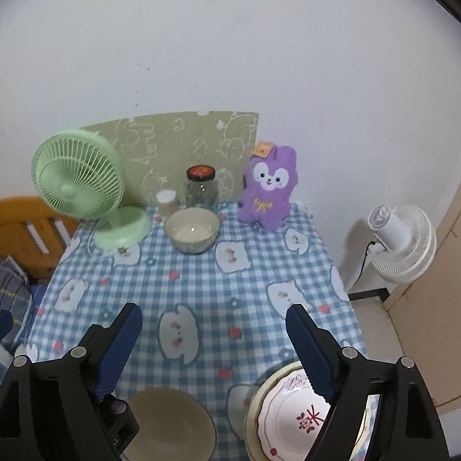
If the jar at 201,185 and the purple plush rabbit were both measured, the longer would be the purple plush rabbit.
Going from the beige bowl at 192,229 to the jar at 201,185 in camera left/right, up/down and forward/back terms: 2.3 centimeters to the right, 10.6 centimeters up and 1.1 centimeters back.
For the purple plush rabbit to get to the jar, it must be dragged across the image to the left.
